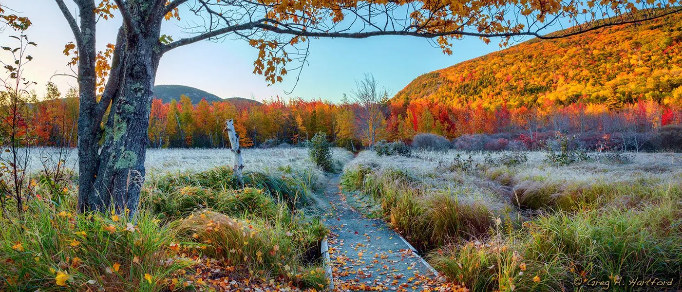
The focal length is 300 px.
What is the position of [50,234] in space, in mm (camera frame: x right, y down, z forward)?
(-1991, 607, 2029)

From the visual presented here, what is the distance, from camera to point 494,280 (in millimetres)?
3121

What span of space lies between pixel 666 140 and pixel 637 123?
13.7 metres

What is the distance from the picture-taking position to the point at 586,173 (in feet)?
27.6

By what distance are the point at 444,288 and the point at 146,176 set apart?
6.56m

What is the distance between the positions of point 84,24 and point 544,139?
33.4m

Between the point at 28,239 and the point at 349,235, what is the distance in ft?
13.8

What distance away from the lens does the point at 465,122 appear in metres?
48.0

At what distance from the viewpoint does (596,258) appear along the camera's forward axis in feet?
10.3

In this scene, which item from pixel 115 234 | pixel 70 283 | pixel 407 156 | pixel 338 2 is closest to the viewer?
pixel 70 283

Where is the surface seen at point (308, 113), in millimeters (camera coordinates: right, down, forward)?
(-5404, -5485, 49312)

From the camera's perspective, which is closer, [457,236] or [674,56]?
[457,236]

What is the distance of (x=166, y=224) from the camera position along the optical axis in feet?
12.3

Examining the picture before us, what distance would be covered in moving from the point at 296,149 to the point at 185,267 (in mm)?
25859

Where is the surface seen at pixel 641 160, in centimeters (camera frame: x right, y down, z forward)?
(1235, 59, 1214)

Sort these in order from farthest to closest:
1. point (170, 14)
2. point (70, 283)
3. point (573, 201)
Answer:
point (573, 201)
point (170, 14)
point (70, 283)

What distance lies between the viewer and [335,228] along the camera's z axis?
19.2 feet

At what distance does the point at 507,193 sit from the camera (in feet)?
25.1

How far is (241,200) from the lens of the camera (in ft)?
18.2

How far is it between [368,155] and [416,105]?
147 feet

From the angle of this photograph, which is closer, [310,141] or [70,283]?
[70,283]

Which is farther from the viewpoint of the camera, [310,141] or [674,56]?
[674,56]

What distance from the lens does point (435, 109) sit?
173 feet
